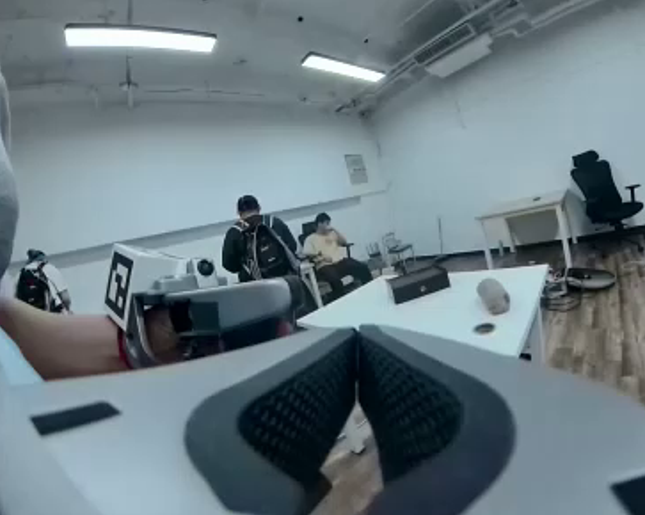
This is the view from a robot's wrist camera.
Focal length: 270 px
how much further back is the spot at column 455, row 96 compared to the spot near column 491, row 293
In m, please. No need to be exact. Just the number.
2.7

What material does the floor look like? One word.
Wood

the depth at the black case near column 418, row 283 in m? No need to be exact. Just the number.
1.1

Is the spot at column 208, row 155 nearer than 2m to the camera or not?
No

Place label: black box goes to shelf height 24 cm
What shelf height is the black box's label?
24 cm

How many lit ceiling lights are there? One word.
Two

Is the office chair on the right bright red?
No, the office chair on the right is black.

